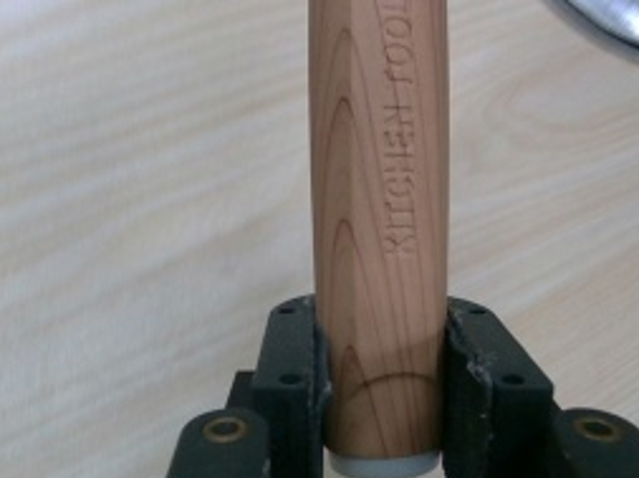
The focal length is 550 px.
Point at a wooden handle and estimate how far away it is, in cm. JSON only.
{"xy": [380, 39], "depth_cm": 8.8}
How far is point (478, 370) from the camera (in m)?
0.082
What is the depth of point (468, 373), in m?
0.085
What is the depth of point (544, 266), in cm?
19.8
